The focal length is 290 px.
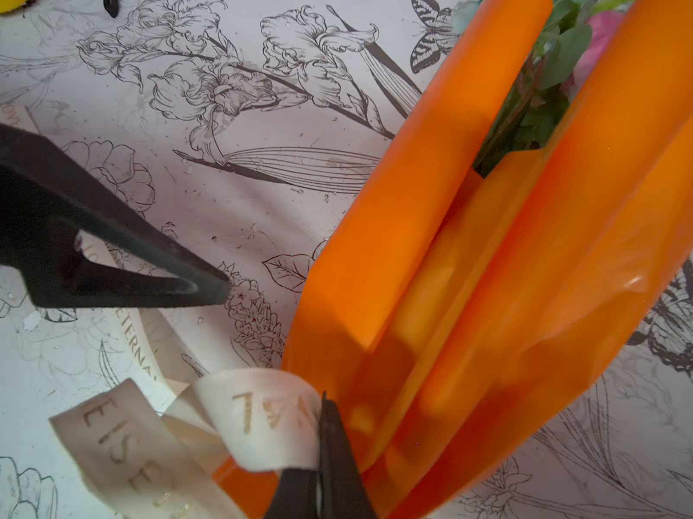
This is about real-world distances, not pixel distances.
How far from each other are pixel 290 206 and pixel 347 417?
0.462ft

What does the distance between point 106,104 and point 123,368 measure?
0.208 metres

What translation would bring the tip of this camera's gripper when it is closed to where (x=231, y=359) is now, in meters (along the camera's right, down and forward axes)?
(-0.064, 0.012, 0.088)

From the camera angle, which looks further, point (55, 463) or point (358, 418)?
point (55, 463)

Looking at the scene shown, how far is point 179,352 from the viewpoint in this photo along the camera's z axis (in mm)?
181

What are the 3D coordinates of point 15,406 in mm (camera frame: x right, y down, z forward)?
(-208, 87, 165)

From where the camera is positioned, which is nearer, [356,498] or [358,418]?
[356,498]

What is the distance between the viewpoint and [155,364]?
177mm

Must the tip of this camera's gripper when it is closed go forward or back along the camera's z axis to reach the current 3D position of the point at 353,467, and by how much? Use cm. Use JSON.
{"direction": "back", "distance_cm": 2.5}

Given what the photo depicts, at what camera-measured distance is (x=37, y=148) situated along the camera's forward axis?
82 mm

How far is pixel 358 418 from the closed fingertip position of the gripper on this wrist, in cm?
3.1

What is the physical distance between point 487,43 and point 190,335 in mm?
224

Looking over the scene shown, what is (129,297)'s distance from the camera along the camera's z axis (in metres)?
0.112

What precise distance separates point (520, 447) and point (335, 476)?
6.47 inches

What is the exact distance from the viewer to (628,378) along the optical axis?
198 millimetres

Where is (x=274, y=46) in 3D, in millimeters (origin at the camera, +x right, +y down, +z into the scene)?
(-66, -181, 256)

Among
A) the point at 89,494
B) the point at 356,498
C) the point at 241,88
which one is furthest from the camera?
the point at 241,88

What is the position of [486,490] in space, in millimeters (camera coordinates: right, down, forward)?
(77, 121, 175)

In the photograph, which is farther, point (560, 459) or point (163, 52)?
point (163, 52)

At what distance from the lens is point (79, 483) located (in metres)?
0.158

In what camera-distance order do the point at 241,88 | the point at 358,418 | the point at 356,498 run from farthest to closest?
the point at 241,88
the point at 358,418
the point at 356,498

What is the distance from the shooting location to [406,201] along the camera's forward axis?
4.98 inches

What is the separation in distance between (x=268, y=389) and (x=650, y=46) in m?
0.150

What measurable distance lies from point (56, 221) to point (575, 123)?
17.4cm

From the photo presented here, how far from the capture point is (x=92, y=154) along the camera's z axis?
0.216 meters

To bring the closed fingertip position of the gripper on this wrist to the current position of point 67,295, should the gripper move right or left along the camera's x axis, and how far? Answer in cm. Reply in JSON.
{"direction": "left", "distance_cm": 10.0}

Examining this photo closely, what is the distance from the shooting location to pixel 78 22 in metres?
0.252
